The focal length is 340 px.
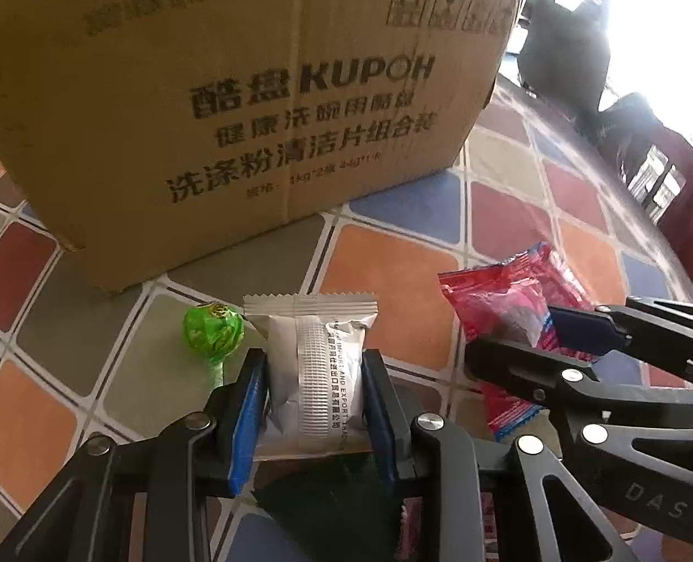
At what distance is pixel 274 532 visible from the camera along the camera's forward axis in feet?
0.346

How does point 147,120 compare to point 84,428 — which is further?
point 84,428

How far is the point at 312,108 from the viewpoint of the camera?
0.116 m

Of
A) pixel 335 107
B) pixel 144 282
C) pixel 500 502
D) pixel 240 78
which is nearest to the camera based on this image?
pixel 500 502

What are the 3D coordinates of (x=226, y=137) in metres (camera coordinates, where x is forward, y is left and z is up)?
(0.106, 0.041, 0.050)

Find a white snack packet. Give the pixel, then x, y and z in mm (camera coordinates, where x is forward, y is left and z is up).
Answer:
(314, 367), at (106, 10, -27)

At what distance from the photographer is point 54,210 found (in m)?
0.083

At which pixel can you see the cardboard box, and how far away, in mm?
(228, 107), 96 mm

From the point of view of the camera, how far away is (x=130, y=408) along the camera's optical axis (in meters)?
0.119

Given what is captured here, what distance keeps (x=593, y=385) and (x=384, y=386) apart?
6.7cm

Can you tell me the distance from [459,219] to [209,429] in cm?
18.0

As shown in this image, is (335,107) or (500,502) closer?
(500,502)

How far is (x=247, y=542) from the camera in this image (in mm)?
101

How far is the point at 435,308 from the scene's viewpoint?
0.167 meters

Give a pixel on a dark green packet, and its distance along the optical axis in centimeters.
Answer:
[333,514], 10.6 centimeters

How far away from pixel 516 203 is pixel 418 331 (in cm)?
13.2

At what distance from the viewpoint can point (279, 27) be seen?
0.079 metres

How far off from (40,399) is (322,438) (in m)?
0.142

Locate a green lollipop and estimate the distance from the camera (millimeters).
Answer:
(213, 331), 121 millimeters

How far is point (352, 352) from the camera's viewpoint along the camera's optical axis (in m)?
0.114

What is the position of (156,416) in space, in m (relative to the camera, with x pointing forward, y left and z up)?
(0.120, 0.079, -0.059)
